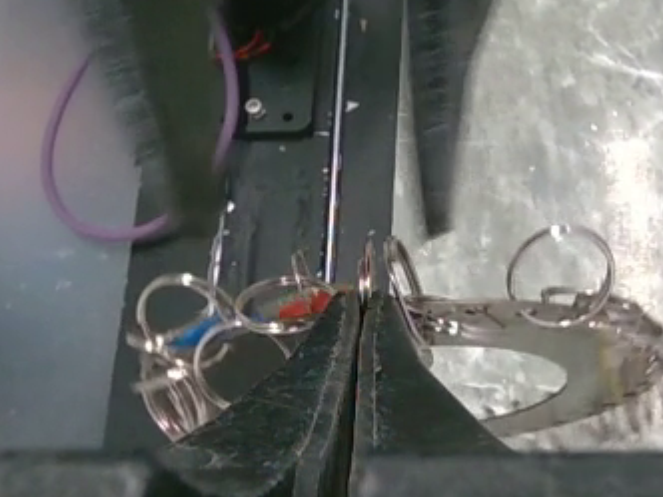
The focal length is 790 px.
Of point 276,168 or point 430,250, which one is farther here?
point 276,168

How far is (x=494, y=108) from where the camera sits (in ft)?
1.531

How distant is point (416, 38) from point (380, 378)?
4.5 centimetres

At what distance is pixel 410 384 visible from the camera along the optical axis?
0.322ft

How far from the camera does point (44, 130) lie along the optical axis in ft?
1.726

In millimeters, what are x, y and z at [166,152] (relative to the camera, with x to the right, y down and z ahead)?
(-25, -14, 120)

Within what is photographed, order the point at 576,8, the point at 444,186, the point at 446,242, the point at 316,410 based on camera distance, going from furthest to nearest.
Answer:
the point at 576,8
the point at 446,242
the point at 444,186
the point at 316,410

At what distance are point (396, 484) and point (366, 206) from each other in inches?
17.06

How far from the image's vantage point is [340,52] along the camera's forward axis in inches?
19.72

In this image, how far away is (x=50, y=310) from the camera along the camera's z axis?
483mm

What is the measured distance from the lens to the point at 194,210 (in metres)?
0.128

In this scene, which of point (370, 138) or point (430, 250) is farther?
point (370, 138)

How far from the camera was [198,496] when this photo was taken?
0.043 meters

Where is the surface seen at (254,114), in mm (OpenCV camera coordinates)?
(-47, -83, 489)

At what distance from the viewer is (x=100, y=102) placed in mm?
524

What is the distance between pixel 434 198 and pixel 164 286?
369mm

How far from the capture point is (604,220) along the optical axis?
43.0cm

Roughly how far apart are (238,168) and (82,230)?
4.03 inches

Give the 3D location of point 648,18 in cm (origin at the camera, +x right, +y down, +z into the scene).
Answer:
(19.5, -14.1, 46.3)

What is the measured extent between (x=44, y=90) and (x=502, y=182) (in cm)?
31.2

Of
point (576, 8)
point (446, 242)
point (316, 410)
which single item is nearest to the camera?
point (316, 410)
